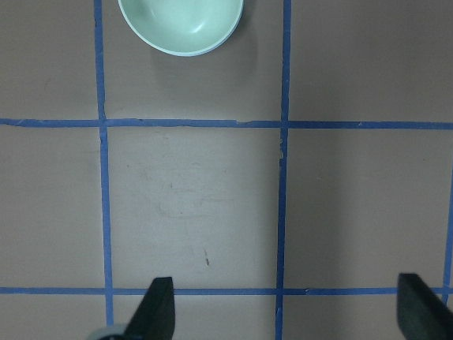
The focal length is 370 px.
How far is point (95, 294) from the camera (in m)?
0.517
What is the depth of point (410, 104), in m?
0.492
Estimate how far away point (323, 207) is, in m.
0.509
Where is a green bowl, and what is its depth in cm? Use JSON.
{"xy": [180, 5], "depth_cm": 45.9}
